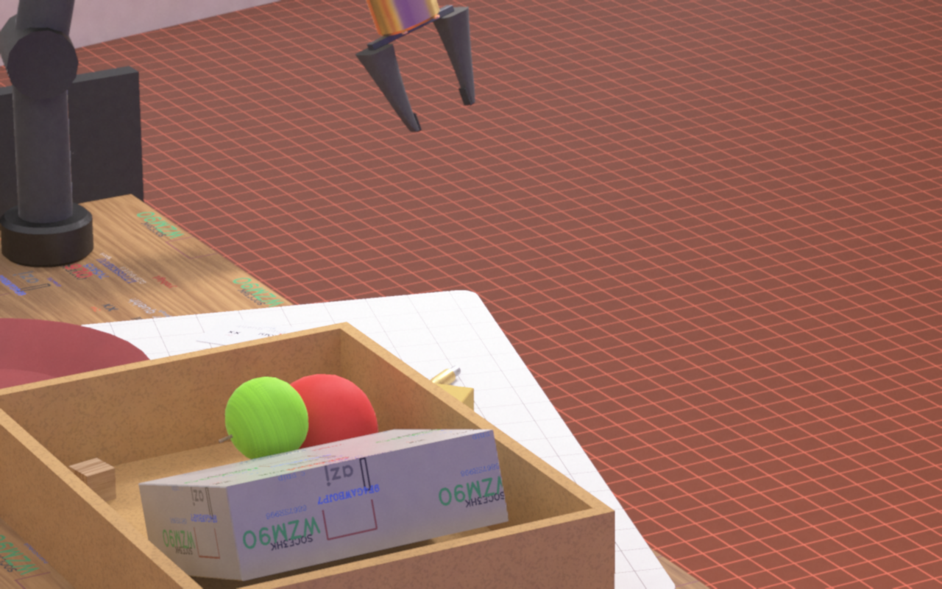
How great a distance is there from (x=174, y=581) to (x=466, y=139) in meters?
3.084

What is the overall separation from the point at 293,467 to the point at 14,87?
745 mm

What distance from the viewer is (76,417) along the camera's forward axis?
2875 millimetres

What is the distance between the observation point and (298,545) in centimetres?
260.4

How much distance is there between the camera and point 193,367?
2.908 metres

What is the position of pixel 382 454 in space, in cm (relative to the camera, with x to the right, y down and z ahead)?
(-5.8, 10.6, 263.3)

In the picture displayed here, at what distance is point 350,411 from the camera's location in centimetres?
282.0

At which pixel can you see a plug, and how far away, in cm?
(447,375), 304.1 cm

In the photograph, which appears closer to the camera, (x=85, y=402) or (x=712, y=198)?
(x=85, y=402)

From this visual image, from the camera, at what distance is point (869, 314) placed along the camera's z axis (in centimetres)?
494.1

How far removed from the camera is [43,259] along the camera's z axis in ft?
10.821

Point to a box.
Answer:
[325,502]

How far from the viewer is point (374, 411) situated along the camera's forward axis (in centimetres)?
292.8

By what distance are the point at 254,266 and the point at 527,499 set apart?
241.8cm

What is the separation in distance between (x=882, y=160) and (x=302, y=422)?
9.239 ft

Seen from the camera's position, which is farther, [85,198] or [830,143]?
[830,143]

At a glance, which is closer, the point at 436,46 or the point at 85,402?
the point at 85,402

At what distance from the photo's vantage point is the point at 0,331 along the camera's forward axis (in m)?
3.112

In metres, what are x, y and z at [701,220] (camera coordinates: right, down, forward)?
(0.305, -0.098, 5.271)
